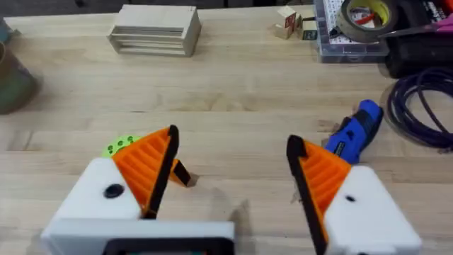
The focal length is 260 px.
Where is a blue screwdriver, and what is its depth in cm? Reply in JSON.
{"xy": [354, 131], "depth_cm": 42.3}
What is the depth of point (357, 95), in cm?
50.2
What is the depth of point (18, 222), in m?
0.438
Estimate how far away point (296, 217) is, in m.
0.404
